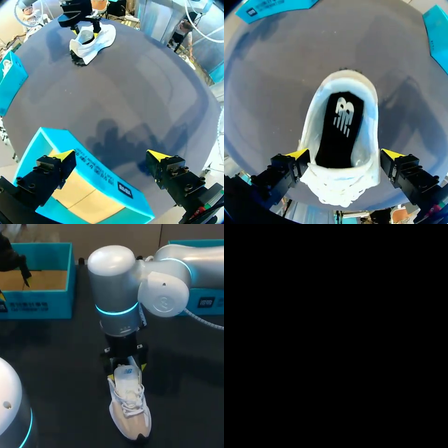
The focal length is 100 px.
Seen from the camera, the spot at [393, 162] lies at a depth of 6.8 cm.
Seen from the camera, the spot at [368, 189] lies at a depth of 21.8 cm.
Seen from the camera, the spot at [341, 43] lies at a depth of 17.5 cm.
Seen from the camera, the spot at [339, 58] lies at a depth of 18.0 cm.
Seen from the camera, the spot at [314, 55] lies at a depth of 18.0 cm.
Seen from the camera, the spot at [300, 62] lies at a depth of 18.2 cm.
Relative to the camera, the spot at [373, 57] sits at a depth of 17.8 cm.
